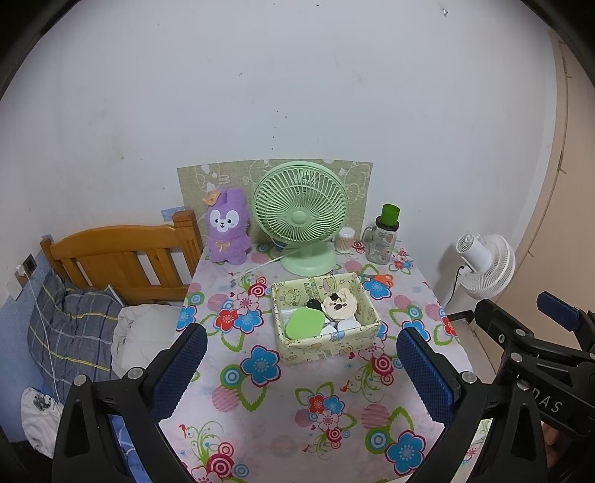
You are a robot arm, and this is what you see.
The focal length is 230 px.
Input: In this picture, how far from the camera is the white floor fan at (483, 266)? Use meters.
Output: 0.690 meters
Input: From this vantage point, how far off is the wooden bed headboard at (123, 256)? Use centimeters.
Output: 70.5 centimeters
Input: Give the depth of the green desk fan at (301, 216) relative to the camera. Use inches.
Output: 19.0 inches
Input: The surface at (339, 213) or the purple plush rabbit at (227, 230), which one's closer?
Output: the surface at (339, 213)
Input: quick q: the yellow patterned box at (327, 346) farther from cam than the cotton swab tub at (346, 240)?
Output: no
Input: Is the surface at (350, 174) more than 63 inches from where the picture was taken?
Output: no
